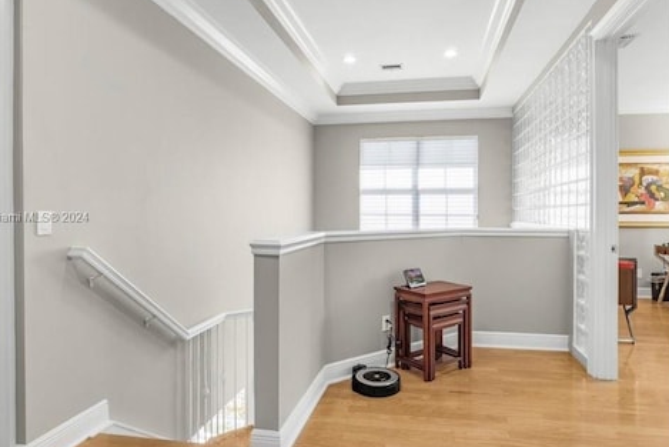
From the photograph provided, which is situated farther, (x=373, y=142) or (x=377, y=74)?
(x=373, y=142)

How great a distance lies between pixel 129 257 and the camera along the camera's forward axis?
2.55 metres

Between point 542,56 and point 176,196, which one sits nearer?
point 176,196

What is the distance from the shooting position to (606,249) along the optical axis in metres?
2.78

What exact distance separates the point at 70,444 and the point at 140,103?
1.86 metres

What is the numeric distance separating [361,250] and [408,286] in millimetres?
441

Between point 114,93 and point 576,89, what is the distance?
3157mm

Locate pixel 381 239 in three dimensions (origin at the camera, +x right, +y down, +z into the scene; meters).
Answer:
(0.36, 0.12, 3.16)

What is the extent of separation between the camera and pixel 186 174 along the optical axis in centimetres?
310

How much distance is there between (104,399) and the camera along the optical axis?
2381mm

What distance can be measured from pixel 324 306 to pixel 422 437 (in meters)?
1.04

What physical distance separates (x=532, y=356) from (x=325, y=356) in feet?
5.63

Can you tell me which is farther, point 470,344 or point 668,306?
point 668,306

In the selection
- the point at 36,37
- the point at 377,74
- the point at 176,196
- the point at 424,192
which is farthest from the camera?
the point at 424,192

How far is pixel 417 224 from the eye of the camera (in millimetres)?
6166

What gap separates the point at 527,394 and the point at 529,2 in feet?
8.49

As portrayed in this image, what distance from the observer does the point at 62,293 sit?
2.12 meters

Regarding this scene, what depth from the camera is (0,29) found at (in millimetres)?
1908

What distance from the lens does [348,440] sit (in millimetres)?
2172

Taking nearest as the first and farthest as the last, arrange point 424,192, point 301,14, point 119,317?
point 119,317 → point 301,14 → point 424,192

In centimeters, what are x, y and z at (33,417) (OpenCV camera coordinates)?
(-132, 85, 198)

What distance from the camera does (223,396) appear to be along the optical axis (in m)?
3.50

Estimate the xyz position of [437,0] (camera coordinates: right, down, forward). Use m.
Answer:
(0.81, -1.75, 3.25)
